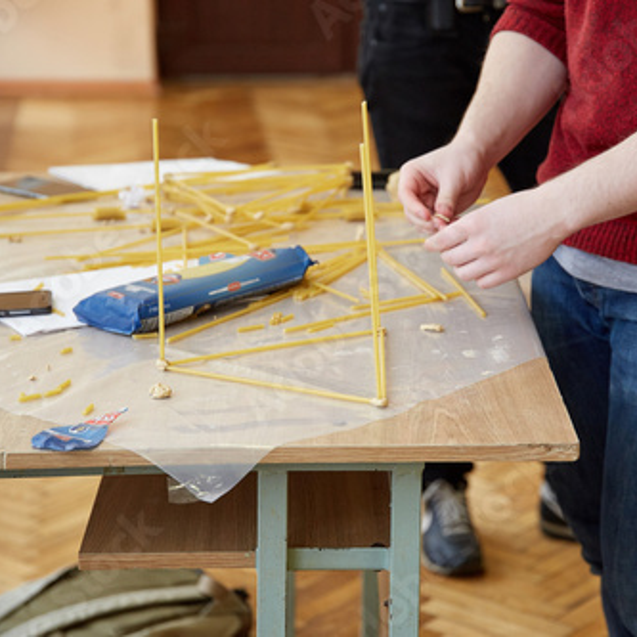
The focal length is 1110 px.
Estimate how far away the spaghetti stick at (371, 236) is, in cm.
109.4
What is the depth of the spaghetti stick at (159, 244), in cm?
113.4
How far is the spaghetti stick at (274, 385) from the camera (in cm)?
103.7
